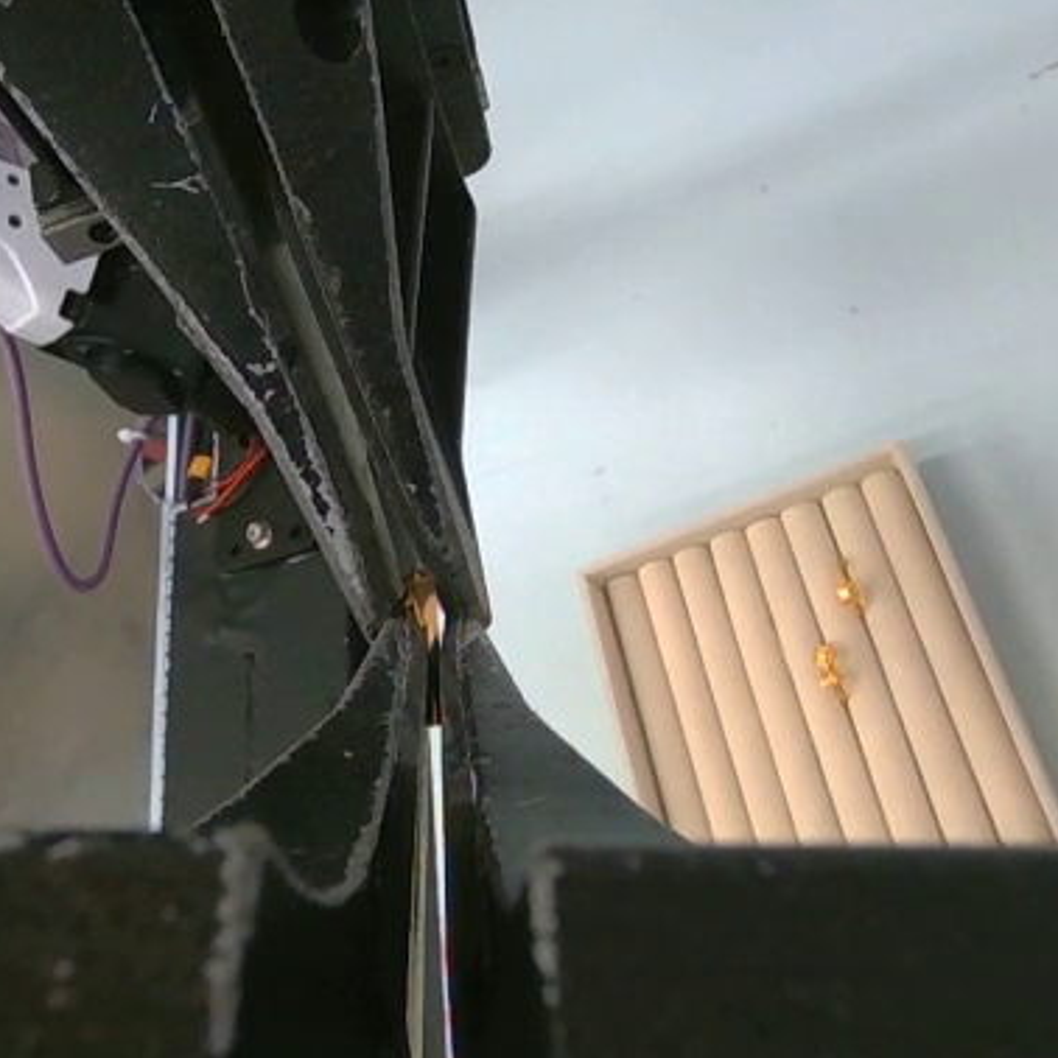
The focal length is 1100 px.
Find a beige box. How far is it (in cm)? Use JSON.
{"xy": [810, 689], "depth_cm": 39.1}
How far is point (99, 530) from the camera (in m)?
0.66
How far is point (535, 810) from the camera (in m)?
0.08
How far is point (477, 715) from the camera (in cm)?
10.5
